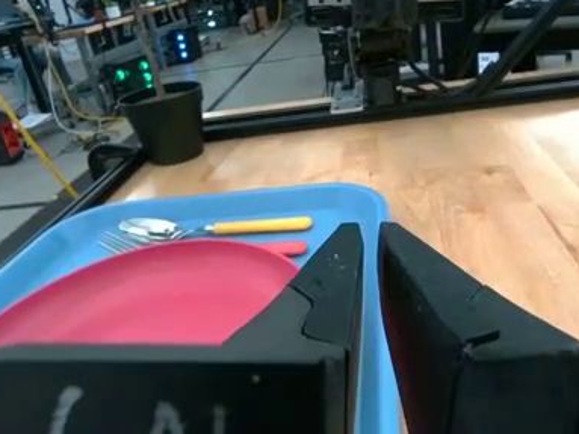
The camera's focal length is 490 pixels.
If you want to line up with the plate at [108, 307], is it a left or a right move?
left

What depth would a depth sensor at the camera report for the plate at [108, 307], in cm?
38.9

